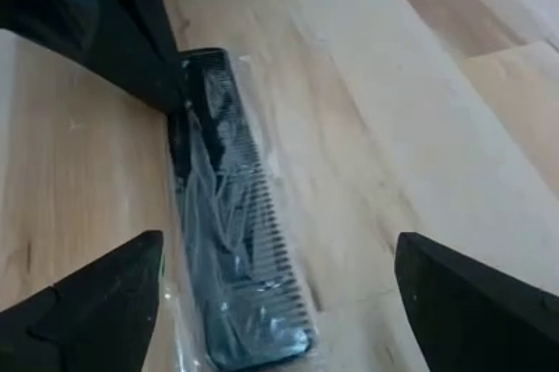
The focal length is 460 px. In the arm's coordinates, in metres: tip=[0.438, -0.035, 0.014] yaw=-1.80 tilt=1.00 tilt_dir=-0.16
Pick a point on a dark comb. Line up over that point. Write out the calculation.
Dark comb: pixel (245, 284)
Going straight down, the gripper lands at: (284, 292)
Gap right in the picture ≈ -0.012 m
Gap up in the picture ≈ 0.002 m
Picture right, in the arm's axes = (cos(yaw), sin(yaw)) = (cos(-1.80), sin(-1.80)) = (-0.227, -0.974)
Picture up, in the arm's axes = (-sin(yaw), cos(yaw)) = (0.974, -0.227)
Move = gap right × picture right + gap up × picture up = -0.012 × (-0.227, -0.974) + 0.002 × (0.974, -0.227) = (0.005, 0.011) m
Goal = tip + move = (0.438, -0.035) + (0.005, 0.011) = (0.443, -0.024) m
Length of the move = √(0.005² + 0.011²) = 0.012 m
Lined up before the move (within 0.02 m)? 0.012 < 0.02, so yes
